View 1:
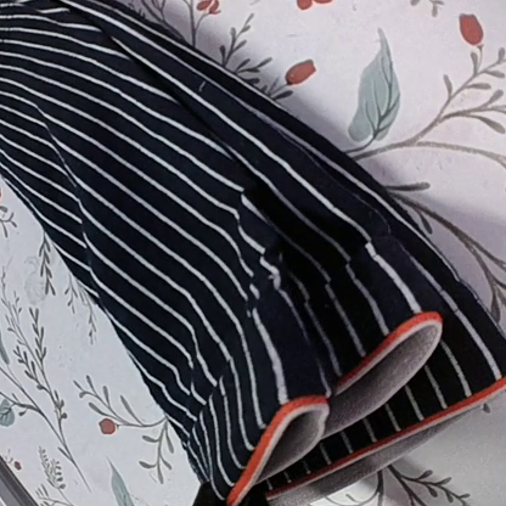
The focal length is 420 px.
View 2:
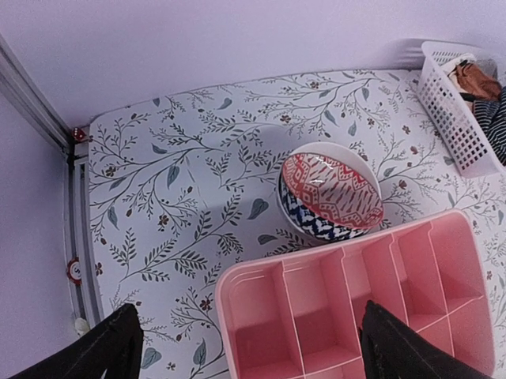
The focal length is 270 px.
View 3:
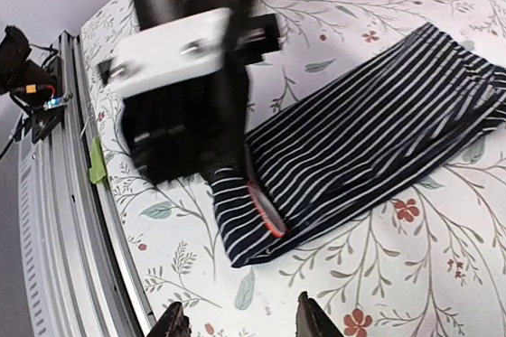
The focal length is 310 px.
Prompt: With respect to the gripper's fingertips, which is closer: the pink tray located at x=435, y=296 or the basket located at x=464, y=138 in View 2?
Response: the pink tray

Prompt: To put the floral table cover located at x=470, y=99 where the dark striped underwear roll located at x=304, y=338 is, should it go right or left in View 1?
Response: left

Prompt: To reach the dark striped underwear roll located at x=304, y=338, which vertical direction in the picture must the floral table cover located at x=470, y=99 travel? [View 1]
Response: down

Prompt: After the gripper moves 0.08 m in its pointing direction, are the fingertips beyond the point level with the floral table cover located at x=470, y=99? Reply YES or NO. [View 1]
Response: YES

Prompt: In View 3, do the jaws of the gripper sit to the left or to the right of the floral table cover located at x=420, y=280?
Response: left

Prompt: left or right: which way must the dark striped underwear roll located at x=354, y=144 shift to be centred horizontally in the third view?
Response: left

